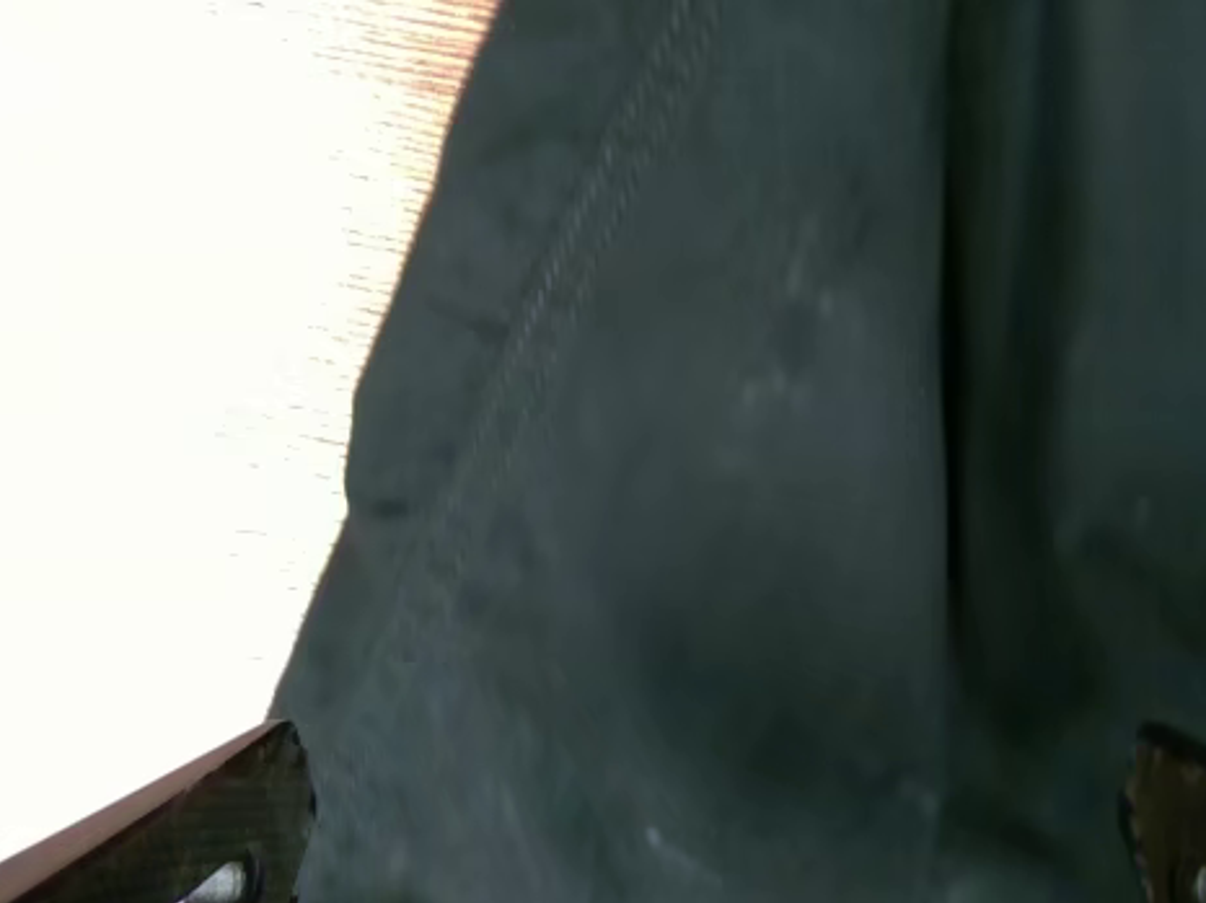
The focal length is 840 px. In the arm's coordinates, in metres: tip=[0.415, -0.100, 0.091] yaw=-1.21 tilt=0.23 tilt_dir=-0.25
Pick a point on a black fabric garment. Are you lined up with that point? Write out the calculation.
Black fabric garment: at (956, 399)
Spot straight below the gripper: (664, 504)
Offset right in the picture: about 0.065 m
Offset up in the picture: about 0.023 m
Picture right, in the arm's axes = (cos(yaw), sin(yaw)) = (cos(-1.21), sin(-1.21)) = (0.353, -0.936)
Picture up, in the arm's axes = (-sin(yaw), cos(yaw)) = (0.936, 0.353)
Move = offset right * picture right + offset up * picture up = 0.065 * (0.353, -0.936) + 0.023 * (0.936, 0.353) = (0.044, -0.053) m
Target = tip + move = (0.415, -0.100) + (0.044, -0.053) = (0.459, -0.153) m
Length of the move = sqrt(0.044^2 + (-0.053)^2) = 0.069 m
Lined up (within 0.02 m)? 0.069 >= 0.02, so no
